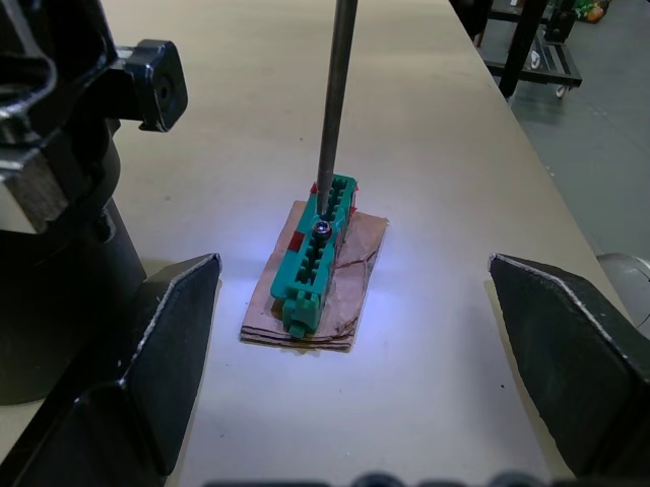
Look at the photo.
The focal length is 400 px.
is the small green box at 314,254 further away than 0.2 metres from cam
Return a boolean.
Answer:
false
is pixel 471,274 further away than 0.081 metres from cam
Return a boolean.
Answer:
true
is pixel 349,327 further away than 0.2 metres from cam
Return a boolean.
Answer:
false
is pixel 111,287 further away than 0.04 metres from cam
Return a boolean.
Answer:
true
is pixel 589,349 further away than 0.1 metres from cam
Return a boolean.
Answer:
false
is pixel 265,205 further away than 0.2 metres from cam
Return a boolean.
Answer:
false
